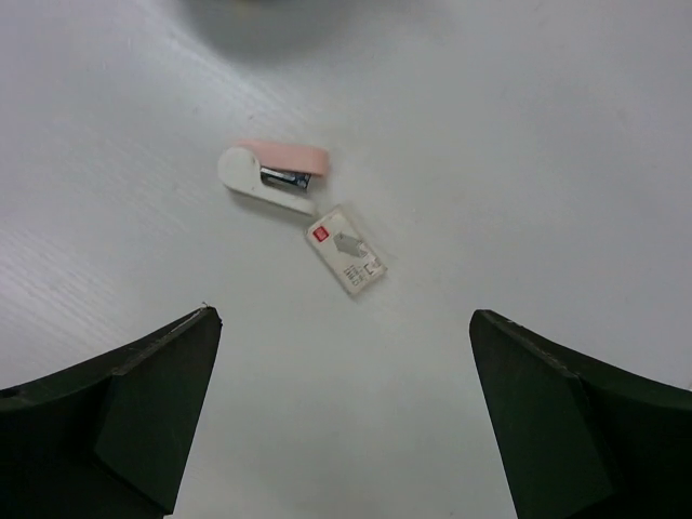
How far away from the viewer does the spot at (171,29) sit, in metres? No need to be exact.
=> 0.27 m
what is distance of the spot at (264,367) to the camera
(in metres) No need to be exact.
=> 0.29 m
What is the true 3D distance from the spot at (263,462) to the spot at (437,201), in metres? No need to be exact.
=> 0.22 m
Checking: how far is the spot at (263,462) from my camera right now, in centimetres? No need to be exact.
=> 30 cm
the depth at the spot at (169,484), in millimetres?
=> 109 mm
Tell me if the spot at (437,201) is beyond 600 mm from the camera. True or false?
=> False
